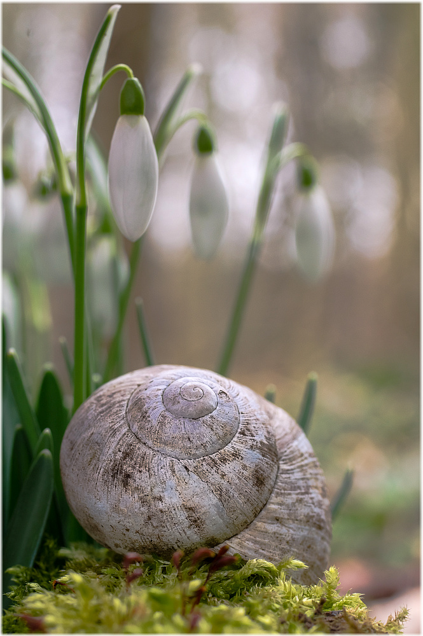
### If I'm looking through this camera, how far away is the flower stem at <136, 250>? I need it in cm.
around 12.6 centimetres

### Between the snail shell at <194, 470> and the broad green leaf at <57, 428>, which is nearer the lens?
the snail shell

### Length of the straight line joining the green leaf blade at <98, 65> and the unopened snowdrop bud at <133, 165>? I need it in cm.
around 1.6 centimetres

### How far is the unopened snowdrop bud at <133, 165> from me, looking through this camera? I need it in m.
around 0.102 metres

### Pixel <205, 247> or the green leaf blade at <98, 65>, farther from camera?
pixel <205, 247>

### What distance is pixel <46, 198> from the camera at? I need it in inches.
around 5.4 inches

